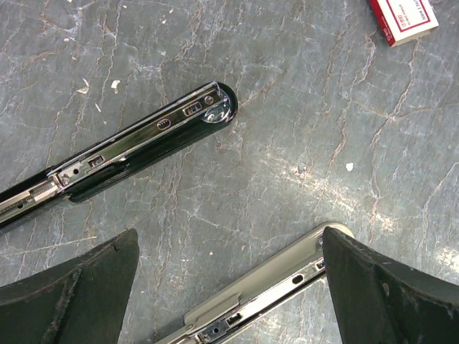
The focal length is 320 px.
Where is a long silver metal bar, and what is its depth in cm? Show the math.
Location: (288, 273)
Edges: (217, 294), (242, 331)
Apparent size = √((242 − 217)² + (331 − 294)²) = 45 px
Physical size ≈ 3.6 cm
Distance = focal length × physical size / apparent size = 320 × 3.6 / 45 = 25.6 cm
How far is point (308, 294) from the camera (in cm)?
26.6
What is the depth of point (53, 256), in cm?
25.0
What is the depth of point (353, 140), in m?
0.270
